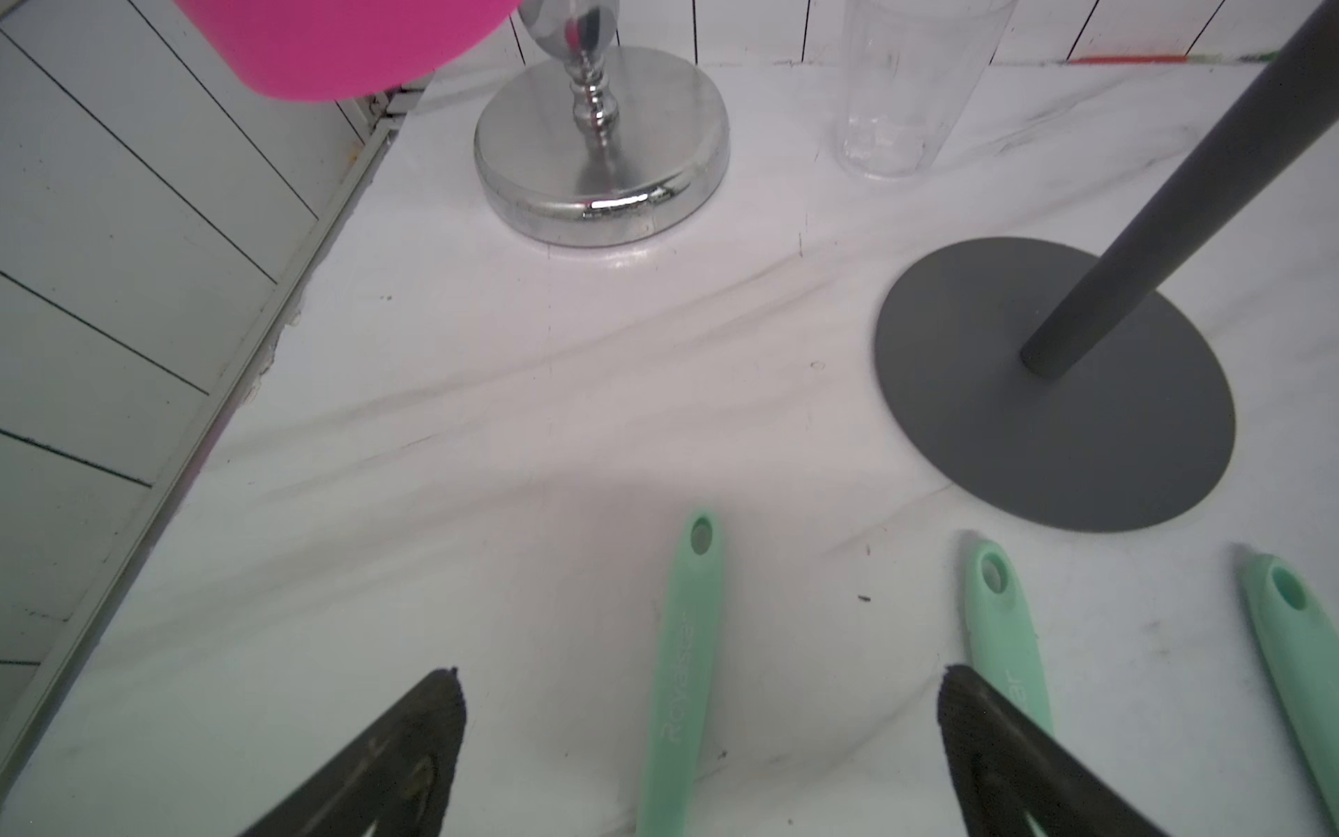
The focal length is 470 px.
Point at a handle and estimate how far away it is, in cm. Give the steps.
Position in the image: (681, 687)
Edges: (655, 672), (710, 679)
Apparent span = sqrt((710 - 655)**2 + (679 - 672)**2) = 55 px
Real span ~ 1.8 cm
Depth = focal length * real span / apparent span = 470 * 1.8 / 55 = 15.4 cm
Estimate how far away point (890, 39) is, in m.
0.215
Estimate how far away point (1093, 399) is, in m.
0.187
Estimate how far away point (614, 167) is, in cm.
24.8
